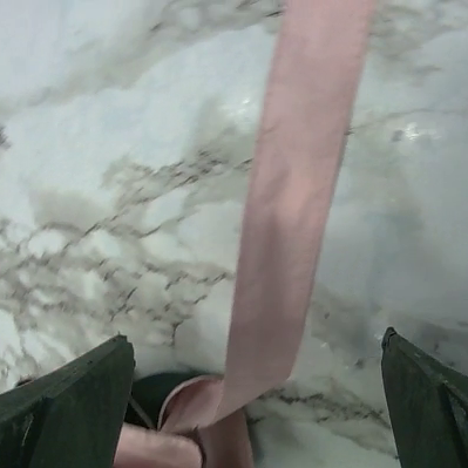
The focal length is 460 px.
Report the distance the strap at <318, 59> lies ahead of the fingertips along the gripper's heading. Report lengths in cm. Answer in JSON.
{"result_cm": 6.9}
